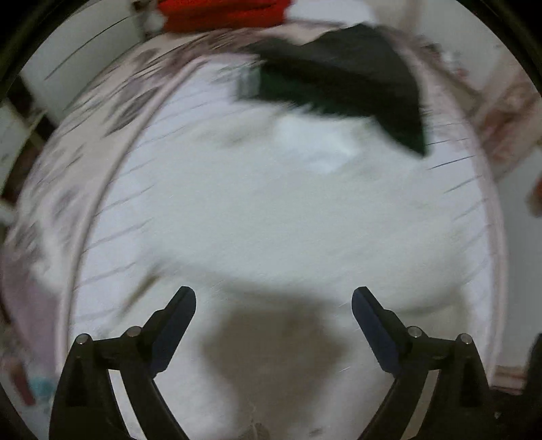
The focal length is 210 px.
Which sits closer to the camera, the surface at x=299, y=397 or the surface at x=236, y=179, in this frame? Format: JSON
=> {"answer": "surface at x=299, y=397"}
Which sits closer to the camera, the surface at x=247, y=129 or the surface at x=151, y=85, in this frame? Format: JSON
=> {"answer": "surface at x=247, y=129"}
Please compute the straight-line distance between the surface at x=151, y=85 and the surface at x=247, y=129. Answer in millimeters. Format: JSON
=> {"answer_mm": 387}
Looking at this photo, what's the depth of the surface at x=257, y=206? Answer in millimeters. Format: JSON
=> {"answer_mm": 284}
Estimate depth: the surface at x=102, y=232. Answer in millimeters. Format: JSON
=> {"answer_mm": 265}
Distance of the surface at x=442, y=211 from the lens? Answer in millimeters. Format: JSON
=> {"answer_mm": 296}
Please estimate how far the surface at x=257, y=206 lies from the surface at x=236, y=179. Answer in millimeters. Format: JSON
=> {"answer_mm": 55}
